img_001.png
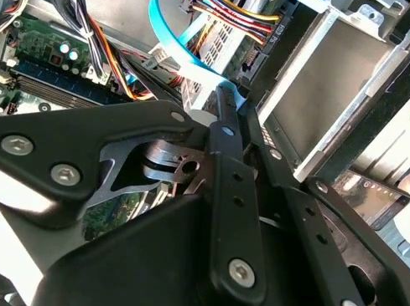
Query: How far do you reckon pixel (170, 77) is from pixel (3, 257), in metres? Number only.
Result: 0.228
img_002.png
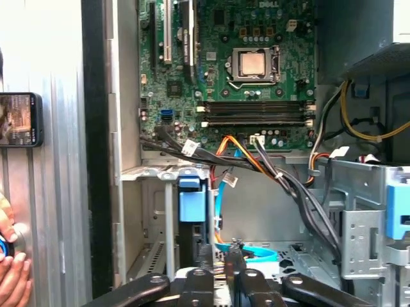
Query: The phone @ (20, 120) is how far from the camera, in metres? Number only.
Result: 0.361
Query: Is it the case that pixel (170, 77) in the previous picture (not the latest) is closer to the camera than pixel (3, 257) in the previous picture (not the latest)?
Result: no
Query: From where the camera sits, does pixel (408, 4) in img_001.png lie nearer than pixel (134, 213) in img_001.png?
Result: yes
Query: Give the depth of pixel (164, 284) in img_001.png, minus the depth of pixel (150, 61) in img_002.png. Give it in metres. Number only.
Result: -0.287
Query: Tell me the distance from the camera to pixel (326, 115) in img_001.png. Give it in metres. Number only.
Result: 0.250
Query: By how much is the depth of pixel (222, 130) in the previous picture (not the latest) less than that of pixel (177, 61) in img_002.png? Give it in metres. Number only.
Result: 0.229
